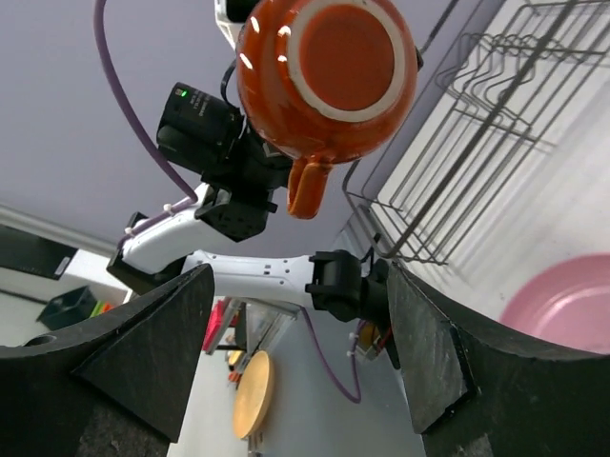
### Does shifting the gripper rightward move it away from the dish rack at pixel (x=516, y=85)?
Nope.

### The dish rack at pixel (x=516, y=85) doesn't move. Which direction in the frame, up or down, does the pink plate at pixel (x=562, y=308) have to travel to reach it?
Up.

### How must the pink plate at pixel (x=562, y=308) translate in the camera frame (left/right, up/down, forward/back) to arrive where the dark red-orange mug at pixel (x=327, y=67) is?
Left 0.236 m, then up 0.143 m, then back 0.211 m.

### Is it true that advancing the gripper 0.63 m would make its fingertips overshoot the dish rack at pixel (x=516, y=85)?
Yep.

